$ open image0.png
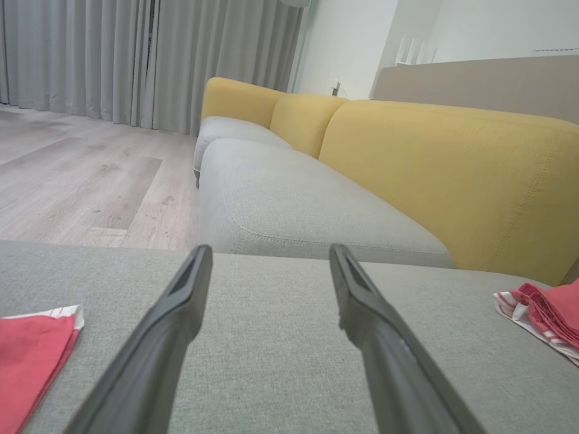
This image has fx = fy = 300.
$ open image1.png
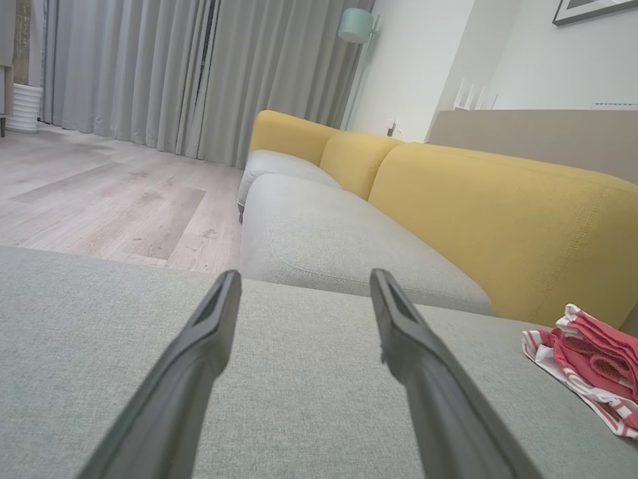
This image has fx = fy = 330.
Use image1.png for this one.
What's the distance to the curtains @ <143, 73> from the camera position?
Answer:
Around 306.1 cm
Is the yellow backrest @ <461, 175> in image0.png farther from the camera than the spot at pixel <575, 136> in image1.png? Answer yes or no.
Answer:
No
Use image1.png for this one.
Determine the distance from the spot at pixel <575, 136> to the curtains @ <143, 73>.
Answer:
Around 343.5 cm
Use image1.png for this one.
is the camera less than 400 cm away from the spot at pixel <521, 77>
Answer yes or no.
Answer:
Yes
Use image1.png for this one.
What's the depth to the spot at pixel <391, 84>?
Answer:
Around 252.5 cm
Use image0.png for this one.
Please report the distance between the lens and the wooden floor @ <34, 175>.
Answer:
Around 132.0 cm
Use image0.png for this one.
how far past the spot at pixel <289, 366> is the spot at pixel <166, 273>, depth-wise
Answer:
Around 8.1 cm
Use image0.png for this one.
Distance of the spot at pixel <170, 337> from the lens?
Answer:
Around 6.8 cm
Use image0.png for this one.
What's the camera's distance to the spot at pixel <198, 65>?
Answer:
Around 312.1 cm
